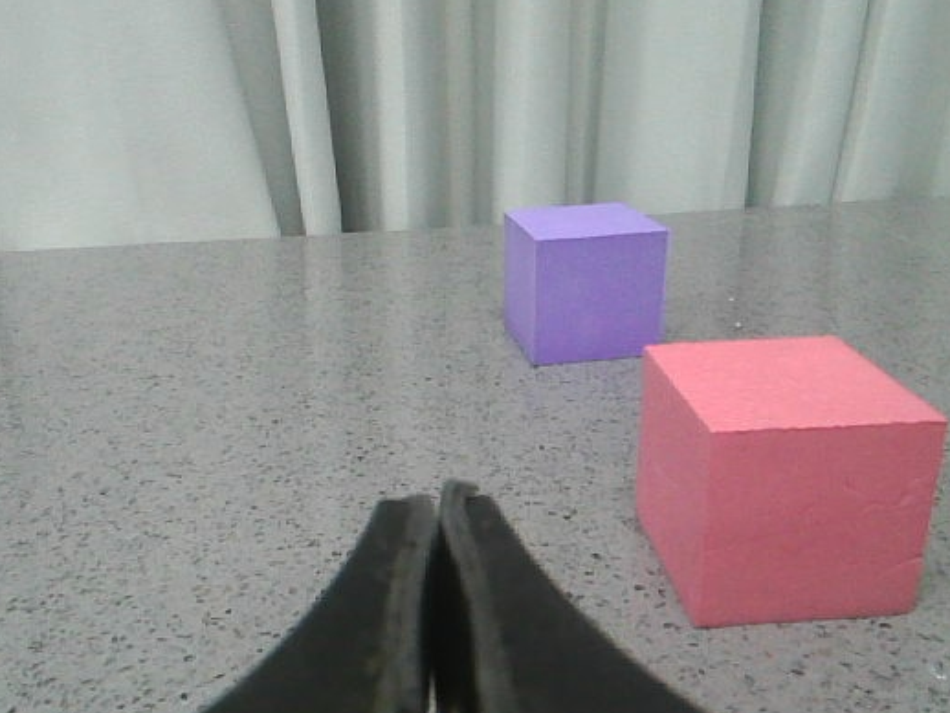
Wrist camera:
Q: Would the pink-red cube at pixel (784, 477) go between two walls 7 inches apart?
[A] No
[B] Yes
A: B
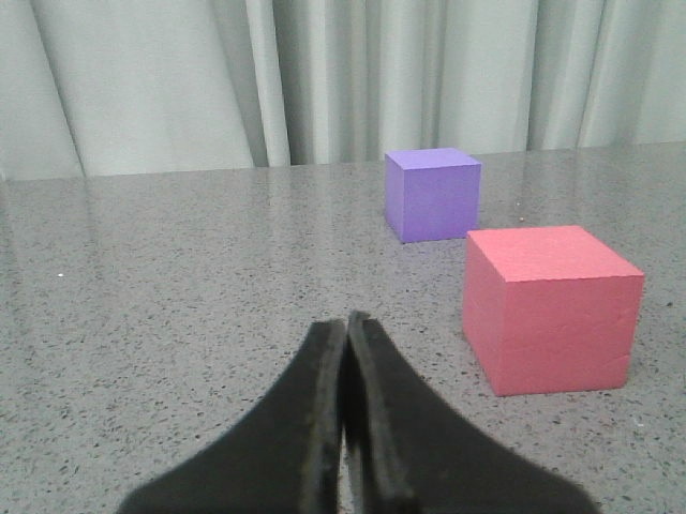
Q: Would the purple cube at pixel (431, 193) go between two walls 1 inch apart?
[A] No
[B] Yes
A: A
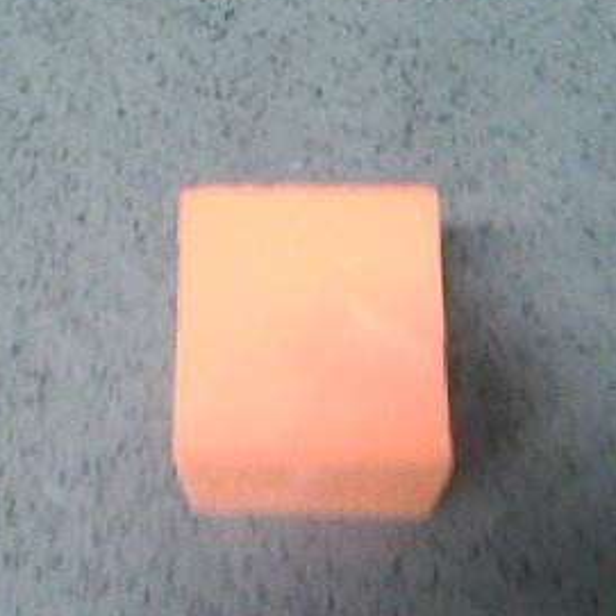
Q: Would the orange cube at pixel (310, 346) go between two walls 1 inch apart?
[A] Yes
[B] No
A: B
